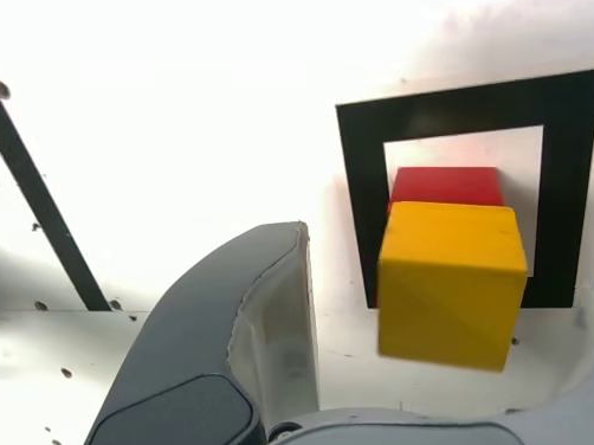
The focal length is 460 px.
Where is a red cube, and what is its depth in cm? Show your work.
Location: (444, 186)
Edge pixels: (393, 186), (501, 186)
Span in pixels = 501 − 393 = 108 px
Actual span ≈ 4.0 cm
Depth = focal length × actual span ÷ span in pixels = 460 × 4.0 ÷ 108 = 17.0 cm
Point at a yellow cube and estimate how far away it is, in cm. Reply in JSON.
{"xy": [449, 283], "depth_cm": 13.7}
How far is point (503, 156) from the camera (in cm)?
18.6
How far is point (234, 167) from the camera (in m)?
0.22
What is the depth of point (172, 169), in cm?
23.0
